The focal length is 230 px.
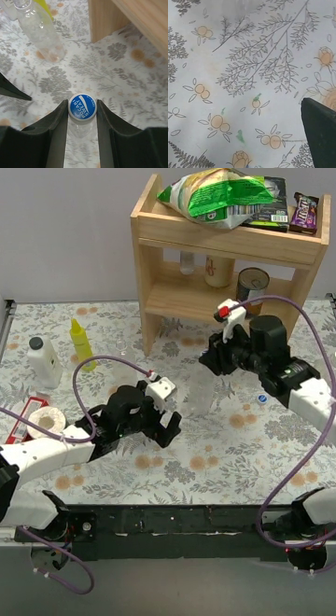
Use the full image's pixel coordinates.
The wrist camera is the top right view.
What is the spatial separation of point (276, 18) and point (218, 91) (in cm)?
10.1

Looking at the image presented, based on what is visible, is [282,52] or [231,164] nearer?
[231,164]

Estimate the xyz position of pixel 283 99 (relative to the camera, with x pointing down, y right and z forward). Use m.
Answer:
(0.016, 0.032, 0.242)

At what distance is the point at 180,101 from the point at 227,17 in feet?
0.331

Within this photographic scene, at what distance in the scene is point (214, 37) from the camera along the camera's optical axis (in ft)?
0.788

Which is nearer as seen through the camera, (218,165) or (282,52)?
(218,165)

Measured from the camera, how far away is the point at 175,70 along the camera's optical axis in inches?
9.06

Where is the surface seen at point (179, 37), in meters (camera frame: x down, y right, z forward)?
(-0.048, -0.075, 0.235)

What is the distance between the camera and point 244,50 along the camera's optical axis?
243mm

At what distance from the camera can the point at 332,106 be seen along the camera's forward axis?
249mm

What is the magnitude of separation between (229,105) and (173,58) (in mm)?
74

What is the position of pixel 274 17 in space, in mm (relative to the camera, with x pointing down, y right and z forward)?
(-73, 24, 253)

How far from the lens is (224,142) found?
22.8cm

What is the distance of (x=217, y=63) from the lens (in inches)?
9.34

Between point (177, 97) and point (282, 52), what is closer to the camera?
point (177, 97)

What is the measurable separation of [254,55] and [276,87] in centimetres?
4.1

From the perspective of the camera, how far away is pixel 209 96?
23.2 cm

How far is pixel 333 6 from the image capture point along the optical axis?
264 mm

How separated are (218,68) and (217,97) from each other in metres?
0.029

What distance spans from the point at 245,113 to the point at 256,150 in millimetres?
38

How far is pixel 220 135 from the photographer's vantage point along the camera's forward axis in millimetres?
228
